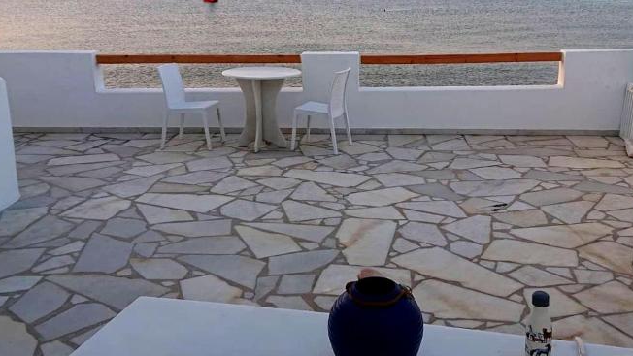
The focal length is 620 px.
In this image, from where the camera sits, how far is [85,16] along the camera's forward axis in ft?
149

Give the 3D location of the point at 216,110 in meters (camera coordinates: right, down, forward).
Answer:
(-1.00, -0.69, 6.35)

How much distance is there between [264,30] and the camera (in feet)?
123

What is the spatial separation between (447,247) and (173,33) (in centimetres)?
3648

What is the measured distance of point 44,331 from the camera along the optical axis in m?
2.95

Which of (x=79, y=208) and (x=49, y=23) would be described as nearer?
(x=79, y=208)

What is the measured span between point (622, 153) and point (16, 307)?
4952mm

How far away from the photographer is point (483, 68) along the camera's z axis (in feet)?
85.6

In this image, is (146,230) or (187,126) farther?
(187,126)

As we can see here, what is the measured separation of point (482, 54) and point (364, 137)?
1491 mm

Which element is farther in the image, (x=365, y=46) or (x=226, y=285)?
(x=365, y=46)

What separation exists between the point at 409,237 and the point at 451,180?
1.23 metres

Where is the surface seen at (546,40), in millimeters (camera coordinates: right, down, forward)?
(11952, -7164, 31348)

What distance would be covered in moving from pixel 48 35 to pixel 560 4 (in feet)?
116

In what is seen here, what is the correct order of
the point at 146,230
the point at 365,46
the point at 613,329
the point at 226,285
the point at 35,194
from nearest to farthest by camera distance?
the point at 613,329 → the point at 226,285 → the point at 146,230 → the point at 35,194 → the point at 365,46

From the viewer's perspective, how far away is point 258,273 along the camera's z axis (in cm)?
348

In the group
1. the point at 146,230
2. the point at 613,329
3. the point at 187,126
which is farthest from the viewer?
the point at 187,126

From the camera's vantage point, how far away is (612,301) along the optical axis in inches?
119

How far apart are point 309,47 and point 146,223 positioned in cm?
2739

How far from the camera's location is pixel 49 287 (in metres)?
3.39

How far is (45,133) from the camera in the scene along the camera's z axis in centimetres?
681

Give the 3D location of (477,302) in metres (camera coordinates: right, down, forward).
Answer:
(0.80, 0.61, 3.08)

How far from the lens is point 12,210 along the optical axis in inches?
180
